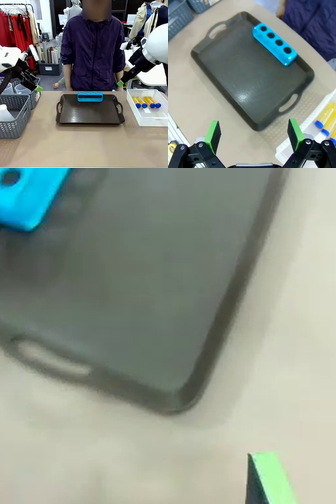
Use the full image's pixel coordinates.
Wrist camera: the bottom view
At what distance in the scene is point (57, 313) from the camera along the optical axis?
0.46m

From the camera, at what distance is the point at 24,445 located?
0.43 m

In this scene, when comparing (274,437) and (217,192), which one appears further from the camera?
(217,192)

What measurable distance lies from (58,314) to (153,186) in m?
0.17

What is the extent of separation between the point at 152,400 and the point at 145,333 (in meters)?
0.07

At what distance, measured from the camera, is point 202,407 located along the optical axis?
429mm

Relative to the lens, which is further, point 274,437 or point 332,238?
point 332,238

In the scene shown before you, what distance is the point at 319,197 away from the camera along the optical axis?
0.48 m

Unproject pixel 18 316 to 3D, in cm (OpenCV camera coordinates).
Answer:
(-14.8, -2.0, 46.2)

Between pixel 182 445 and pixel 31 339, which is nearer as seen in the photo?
pixel 182 445

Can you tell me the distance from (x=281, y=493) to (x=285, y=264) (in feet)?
1.22

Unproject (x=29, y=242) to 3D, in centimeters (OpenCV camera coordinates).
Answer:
(-14.4, -10.0, 48.5)

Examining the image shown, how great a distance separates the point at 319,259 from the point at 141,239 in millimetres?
179

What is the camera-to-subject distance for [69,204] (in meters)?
0.49

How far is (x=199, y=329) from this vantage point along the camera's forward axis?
17.51 inches

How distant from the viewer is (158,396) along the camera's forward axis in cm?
42.1

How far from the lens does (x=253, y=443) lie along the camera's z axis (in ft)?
1.37

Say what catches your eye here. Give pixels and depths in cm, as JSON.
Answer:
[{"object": "dark tray", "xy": [171, 244], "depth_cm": 47.0}]
